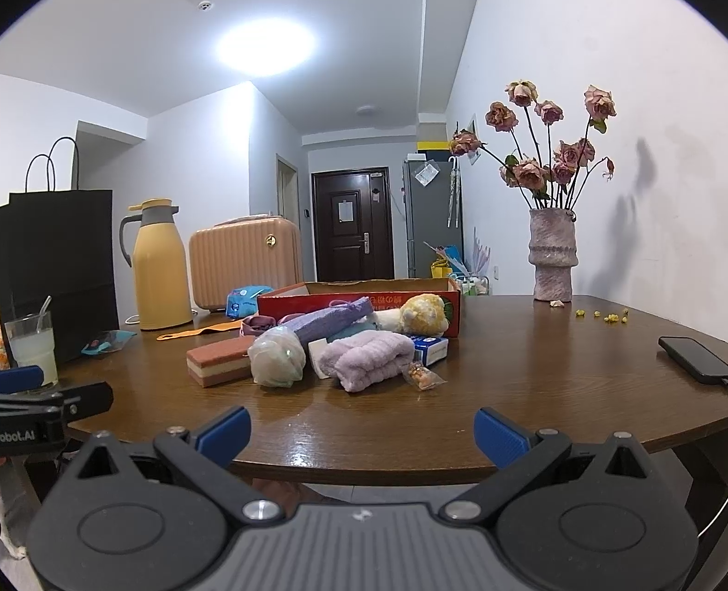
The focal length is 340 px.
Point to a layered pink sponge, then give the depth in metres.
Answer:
(217,363), 0.359 metres

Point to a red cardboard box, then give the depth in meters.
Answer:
(363, 298), 0.425 meters

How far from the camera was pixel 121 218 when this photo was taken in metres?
3.15

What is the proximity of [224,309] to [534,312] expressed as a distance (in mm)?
783

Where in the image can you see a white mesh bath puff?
[277, 358]

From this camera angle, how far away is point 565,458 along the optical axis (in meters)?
0.07

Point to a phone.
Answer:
(695, 361)

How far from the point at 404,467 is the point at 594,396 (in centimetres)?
20.8

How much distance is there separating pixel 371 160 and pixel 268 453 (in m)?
5.25

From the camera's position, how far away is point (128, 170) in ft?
10.13

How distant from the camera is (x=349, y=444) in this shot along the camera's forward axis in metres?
0.23

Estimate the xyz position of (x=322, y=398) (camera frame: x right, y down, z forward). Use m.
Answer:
(-0.039, 0.098, 0.314)

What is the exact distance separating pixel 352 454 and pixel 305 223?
4942mm

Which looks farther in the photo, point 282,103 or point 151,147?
point 282,103

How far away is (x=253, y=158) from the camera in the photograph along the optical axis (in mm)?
3095

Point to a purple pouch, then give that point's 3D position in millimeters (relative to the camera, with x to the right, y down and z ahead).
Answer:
(333, 319), at (-36, 28, 397)

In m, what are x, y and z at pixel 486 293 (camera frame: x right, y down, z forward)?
(0.865, -0.026, 2.320)

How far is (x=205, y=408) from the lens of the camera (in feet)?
0.97

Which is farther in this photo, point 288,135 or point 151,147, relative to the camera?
point 288,135

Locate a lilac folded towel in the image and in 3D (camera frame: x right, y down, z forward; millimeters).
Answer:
[370,354], at (6, 57, 328)

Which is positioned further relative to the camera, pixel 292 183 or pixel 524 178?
pixel 292 183

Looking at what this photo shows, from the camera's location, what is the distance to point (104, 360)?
0.47 meters

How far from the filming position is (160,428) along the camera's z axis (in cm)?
24.9
